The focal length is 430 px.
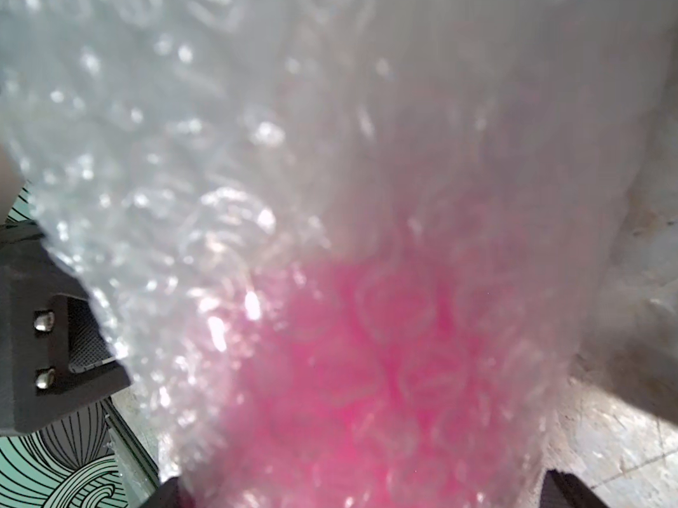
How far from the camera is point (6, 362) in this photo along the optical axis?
166 mm

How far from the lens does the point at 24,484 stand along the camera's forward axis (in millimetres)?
580

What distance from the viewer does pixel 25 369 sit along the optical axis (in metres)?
0.170

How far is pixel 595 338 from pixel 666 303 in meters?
0.017

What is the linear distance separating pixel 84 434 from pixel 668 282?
72.1 centimetres

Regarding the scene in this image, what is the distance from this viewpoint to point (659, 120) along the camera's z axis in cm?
8.0

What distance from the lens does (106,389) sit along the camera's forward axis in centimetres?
19.0

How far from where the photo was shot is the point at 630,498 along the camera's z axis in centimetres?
10.2

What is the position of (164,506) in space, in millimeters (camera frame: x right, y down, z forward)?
(-35, 47, 87)

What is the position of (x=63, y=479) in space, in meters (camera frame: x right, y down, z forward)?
(-0.383, 0.295, 0.615)

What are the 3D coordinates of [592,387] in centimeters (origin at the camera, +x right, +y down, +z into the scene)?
(6.2, 3.0, 10.2)

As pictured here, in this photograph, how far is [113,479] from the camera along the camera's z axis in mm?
667

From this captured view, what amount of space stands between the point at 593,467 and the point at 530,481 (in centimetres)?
1.7

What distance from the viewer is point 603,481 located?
10.6cm

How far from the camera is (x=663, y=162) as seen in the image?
81 mm
